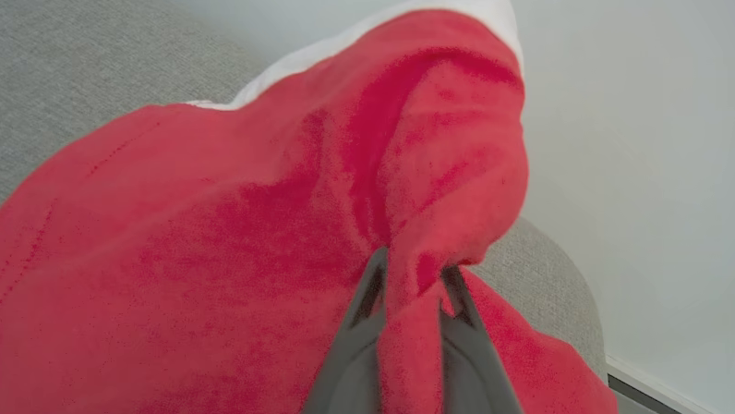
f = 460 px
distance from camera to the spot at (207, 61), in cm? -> around 28 centimeters
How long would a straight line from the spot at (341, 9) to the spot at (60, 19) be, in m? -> around 0.22 meters
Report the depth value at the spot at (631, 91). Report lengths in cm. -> around 36 centimeters
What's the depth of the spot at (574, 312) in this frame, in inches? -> around 12 inches
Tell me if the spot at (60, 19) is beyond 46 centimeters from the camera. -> no
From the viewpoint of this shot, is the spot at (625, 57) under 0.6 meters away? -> yes
